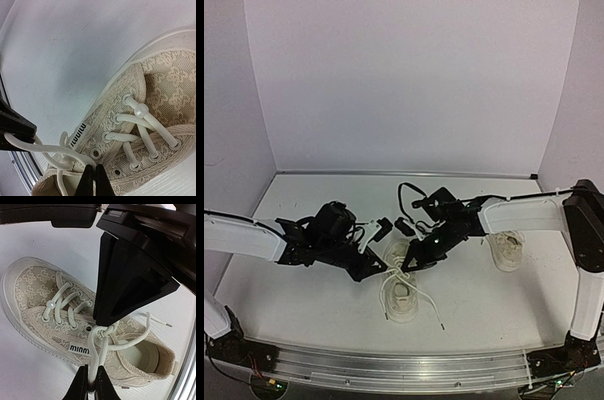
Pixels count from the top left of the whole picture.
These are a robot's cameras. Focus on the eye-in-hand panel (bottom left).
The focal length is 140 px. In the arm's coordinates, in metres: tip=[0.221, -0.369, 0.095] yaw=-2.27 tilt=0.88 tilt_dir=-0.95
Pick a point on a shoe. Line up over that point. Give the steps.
Shoe: pixel (39, 289)
Where the gripper would land: (93, 369)
Gap right in the image ≈ -0.052 m
Gap up in the image ≈ 0.085 m
Image right, in the arm's axes = (cos(yaw), sin(yaw)) = (cos(-2.27), sin(-2.27)) = (-0.644, -0.765)
Image up, in the arm's axes = (-sin(yaw), cos(yaw)) = (0.765, -0.644)
Move = gap right · image right + gap up · image up = -0.052 · (-0.644, -0.765) + 0.085 · (0.765, -0.644) = (0.099, -0.015) m
Target = tip + move = (0.221, -0.369) + (0.099, -0.015) = (0.320, -0.384) m
Distance to move = √(0.099² + (-0.015)²) = 0.100 m
Lined up already (within 0.02 m)? 0.100 ≥ 0.02, so no
